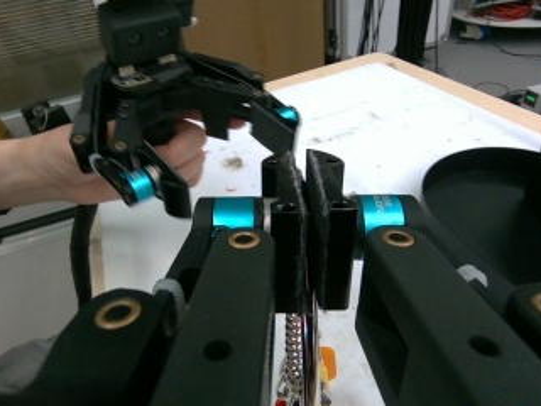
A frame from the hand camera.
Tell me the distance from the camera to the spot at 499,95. approximately 6.3 ft
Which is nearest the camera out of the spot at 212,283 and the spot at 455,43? the spot at 212,283
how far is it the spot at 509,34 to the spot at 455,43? approximately 1.3 ft
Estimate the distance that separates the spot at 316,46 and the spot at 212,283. approximately 6.5 ft
